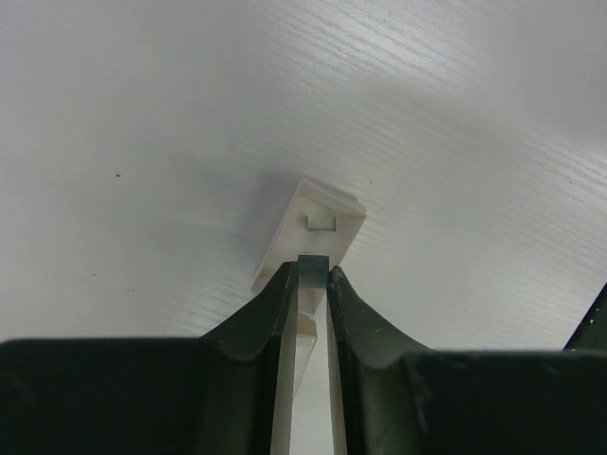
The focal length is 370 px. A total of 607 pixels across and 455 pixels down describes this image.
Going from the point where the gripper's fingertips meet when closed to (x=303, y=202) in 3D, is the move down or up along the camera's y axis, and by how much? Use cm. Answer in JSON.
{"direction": "up", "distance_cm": 3.0}

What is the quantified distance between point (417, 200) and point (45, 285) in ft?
0.558

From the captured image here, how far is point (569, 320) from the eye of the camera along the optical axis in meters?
0.190

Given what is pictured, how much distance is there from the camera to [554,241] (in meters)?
0.178

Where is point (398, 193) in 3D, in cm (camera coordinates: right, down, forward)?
(4.0, -1.5, 16.5)

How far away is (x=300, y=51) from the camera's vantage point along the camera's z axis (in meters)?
0.147

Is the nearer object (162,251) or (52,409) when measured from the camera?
(52,409)

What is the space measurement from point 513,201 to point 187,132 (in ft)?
0.487

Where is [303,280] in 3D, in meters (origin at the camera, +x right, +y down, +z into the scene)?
(-0.002, 0.021, 0.147)

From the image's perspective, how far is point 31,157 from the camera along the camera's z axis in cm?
14.8

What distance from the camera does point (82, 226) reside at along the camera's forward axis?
157 millimetres

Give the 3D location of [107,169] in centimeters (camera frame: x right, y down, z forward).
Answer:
(-8.3, -2.4, 15.2)

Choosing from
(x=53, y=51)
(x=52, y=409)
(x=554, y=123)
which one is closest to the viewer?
(x=52, y=409)

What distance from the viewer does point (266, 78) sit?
0.148m

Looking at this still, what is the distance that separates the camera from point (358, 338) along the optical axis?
0.077 metres

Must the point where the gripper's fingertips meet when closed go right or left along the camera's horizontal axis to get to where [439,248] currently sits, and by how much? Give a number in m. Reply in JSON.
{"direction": "right", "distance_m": 0.061}

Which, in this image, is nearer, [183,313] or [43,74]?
[43,74]

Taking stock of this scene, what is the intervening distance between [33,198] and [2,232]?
2.1cm

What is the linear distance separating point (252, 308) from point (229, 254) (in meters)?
0.072

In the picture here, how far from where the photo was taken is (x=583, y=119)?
164 millimetres

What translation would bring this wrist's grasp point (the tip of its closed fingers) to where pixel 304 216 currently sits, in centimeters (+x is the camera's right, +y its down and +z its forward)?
(-0.2, -2.4, 1.3)

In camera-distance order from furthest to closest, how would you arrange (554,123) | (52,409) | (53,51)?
(554,123) → (53,51) → (52,409)

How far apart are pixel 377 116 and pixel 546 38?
7.8 cm

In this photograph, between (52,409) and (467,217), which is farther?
(467,217)

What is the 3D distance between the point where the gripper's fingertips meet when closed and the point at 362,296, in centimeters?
3.9

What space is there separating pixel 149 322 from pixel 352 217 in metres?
0.105

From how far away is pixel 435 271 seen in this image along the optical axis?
0.579ft
